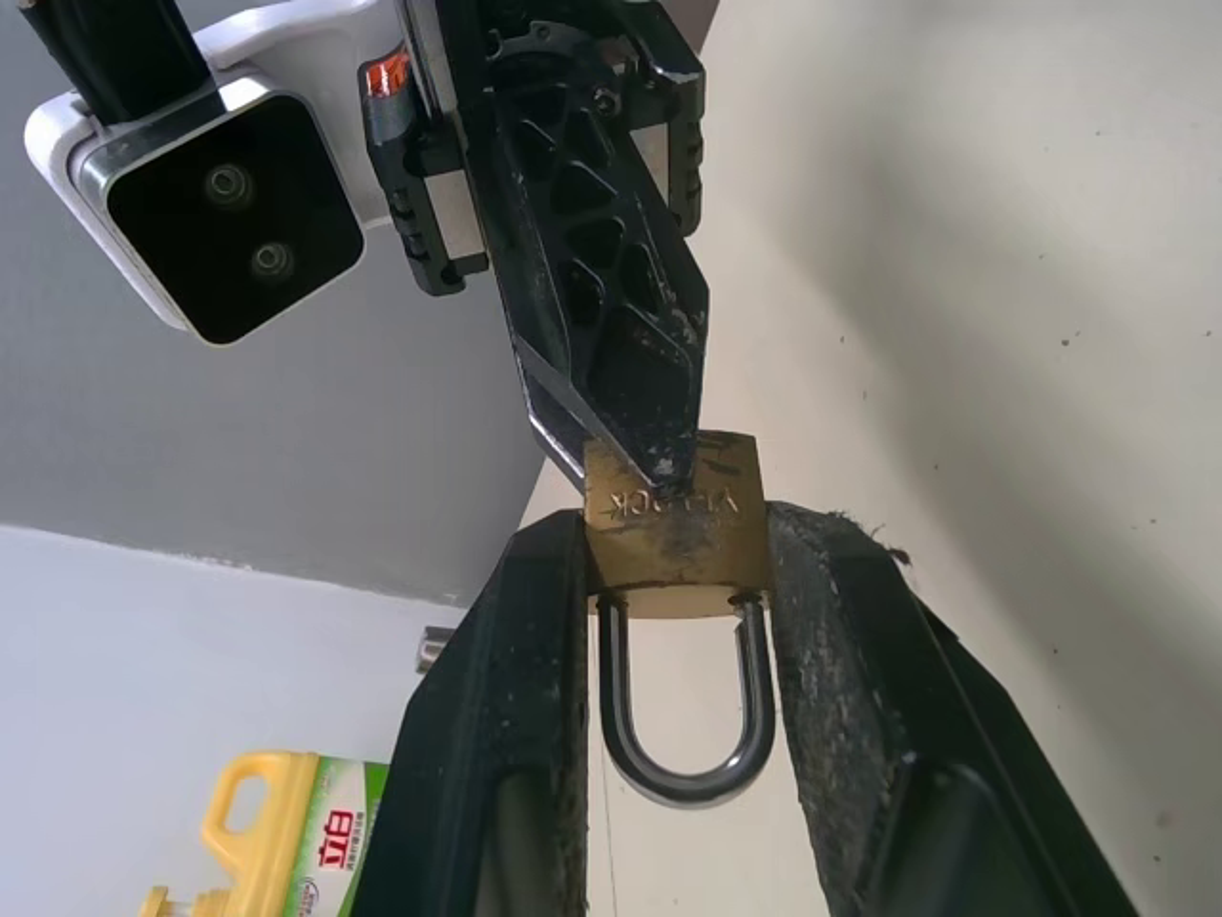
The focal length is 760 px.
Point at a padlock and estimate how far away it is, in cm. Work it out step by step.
Pixel: (701, 535)
Endpoints: (674, 495), (694, 806)
Size in the image = √((694 - 674)² + (806 - 495)²) = 312 px
Actual size ≈ 3.8 cm
Depth = focal length · actual size / size in the image = 760 · 3.8 / 312 = 9.3 cm
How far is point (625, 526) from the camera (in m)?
0.094
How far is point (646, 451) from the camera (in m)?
0.096
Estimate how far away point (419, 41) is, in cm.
11.7
